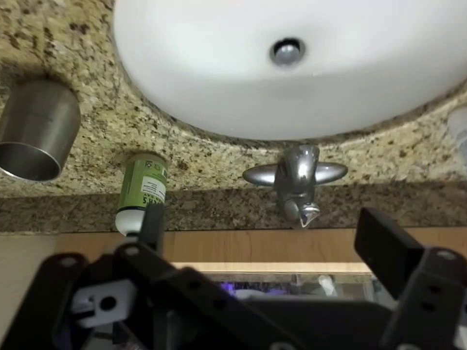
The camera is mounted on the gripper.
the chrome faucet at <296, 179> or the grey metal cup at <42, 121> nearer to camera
the grey metal cup
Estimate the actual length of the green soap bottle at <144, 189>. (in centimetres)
12.6 cm
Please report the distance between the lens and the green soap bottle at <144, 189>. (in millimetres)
524 mm
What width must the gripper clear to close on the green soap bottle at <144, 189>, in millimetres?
67 mm
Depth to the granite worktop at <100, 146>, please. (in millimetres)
562 mm
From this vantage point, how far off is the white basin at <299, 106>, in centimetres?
49.1 cm
